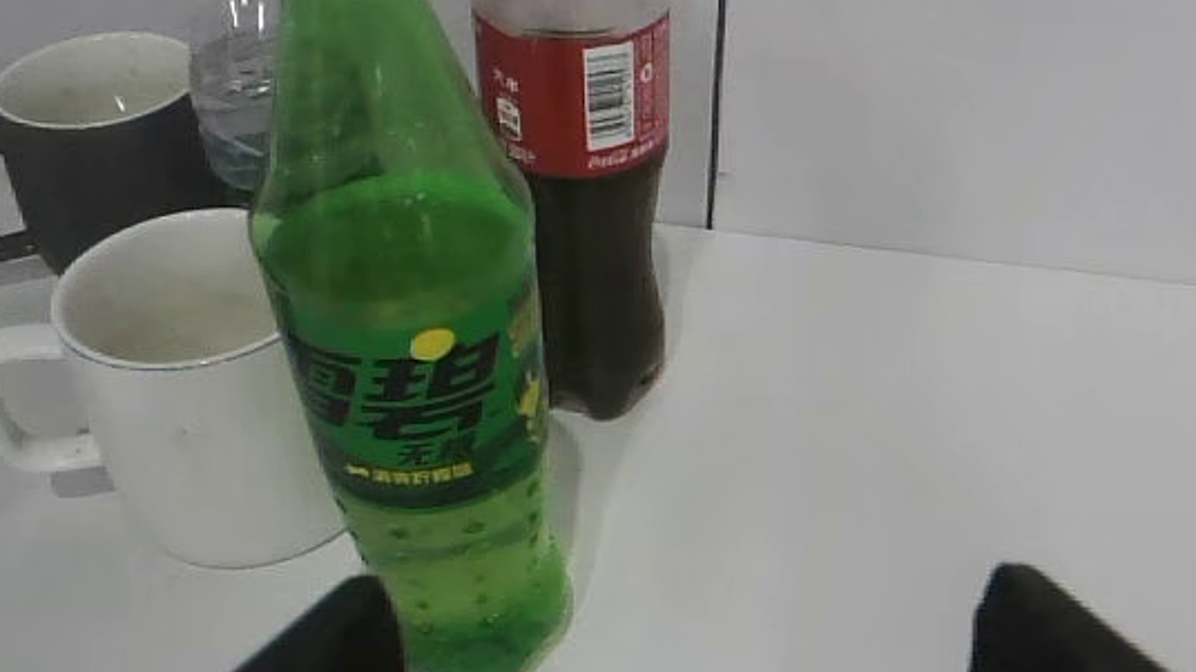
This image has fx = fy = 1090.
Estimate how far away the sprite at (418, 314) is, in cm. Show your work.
Actual size ≈ 5.5 cm
Opposite edges: (280, 327), (538, 303)
Apparent size = √((538 − 280)² + (327 − 303)²) = 259 px
Distance = focal length × actual size ÷ apparent size = 1090 × 5.5 ÷ 259 = 23.1 cm
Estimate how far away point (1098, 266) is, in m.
0.49
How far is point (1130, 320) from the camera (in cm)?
47.3
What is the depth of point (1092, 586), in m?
0.37
